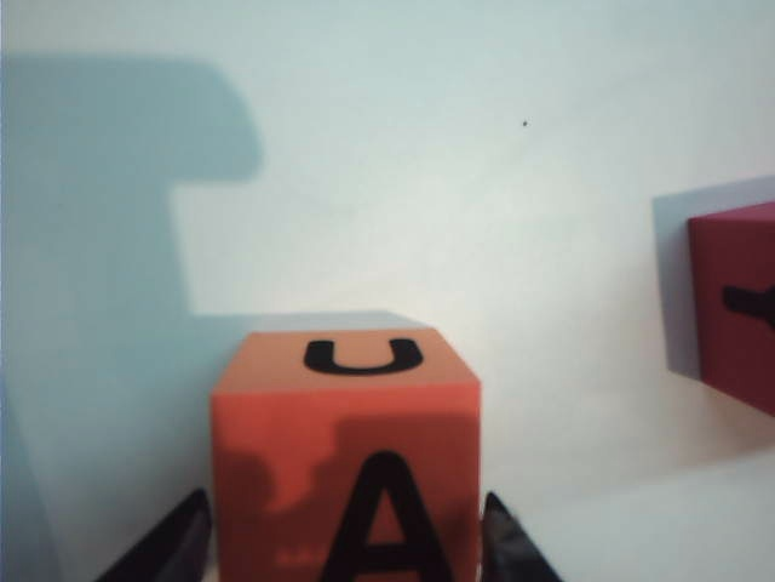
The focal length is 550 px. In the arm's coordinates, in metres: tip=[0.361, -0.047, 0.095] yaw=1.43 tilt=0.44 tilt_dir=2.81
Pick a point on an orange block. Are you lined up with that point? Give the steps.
Orange block: at (345, 431)
Where the gripper would land: (344, 480)
Error right in the picture ≈ 0.000 m
Error up in the picture ≈ 0.009 m
Picture right, in the arm's axes = (cos(yaw), sin(yaw)) = (cos(1.43), sin(1.43)) = (0.140, 0.990)
Picture up, in the arm's axes = (-sin(yaw), cos(yaw)) = (-0.990, 0.140)
Move = error right × picture right + error up × picture up = 0.000 × (0.140, 0.990) + 0.009 × (-0.990, 0.140) = (-0.009, 0.001) m
Goal = tip + move = (0.361, -0.047) + (-0.009, 0.001) = (0.352, -0.046) m
Length of the move = √((-0.009)² + 0.001²) = 0.009 m
Lined up (within 0.02 m)? 0.009 < 0.02, so yes
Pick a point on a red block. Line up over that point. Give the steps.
Red block: at (733, 243)
Where the gripper would land: (344, 480)
Error right in the picture ≈ 0.100 m
Error up in the picture ≈ 0.050 m
Picture right, in the arm's axes = (cos(yaw), sin(yaw)) = (cos(1.43), sin(1.43)) = (0.140, 0.990)
Picture up, in the arm's axes = (-sin(yaw), cos(yaw)) = (-0.990, 0.140)
Move = error right × picture right + error up × picture up = 0.100 × (0.140, 0.990) + 0.050 × (-0.990, 0.140) = (-0.036, 0.106) m
Goal = tip + move = (0.361, -0.047) + (-0.036, 0.106) = (0.325, 0.059) m
Length of the move = √((-0.036)² + 0.106²) = 0.112 m
Already lined up (within 0.02 m)? 0.112 ≥ 0.02, so no
